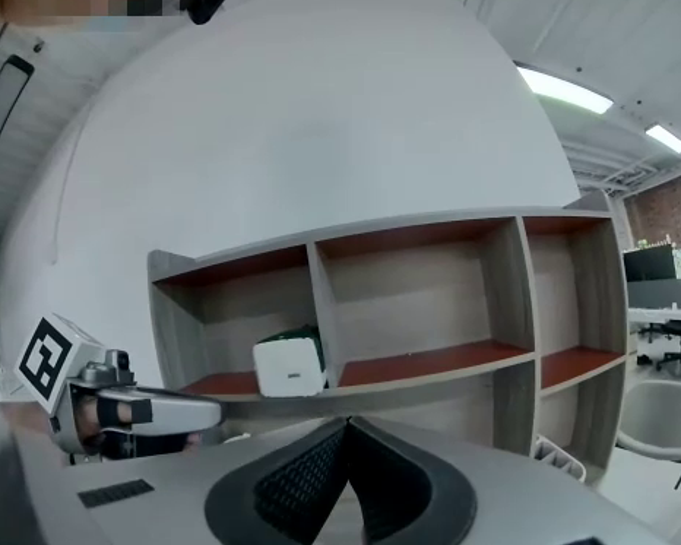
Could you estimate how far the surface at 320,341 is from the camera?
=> 29.8 centimetres
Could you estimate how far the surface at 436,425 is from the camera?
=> 36.0 centimetres
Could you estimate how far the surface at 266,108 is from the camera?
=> 49.9 centimetres
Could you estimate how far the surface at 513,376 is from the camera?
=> 28.9 centimetres
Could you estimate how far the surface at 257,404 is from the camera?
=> 41.2 centimetres
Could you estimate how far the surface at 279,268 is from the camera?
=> 42.6 centimetres
